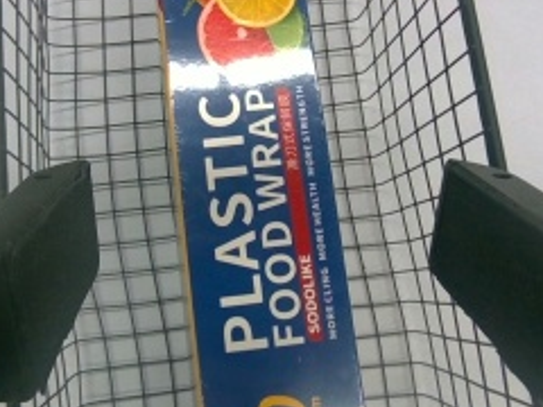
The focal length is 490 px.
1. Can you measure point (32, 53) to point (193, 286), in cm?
14.1 cm
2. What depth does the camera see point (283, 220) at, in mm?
161 mm
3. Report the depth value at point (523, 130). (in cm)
24.0 cm
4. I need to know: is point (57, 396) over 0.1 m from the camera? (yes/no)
yes
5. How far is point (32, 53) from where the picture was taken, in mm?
216 mm
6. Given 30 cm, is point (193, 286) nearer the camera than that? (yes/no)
yes
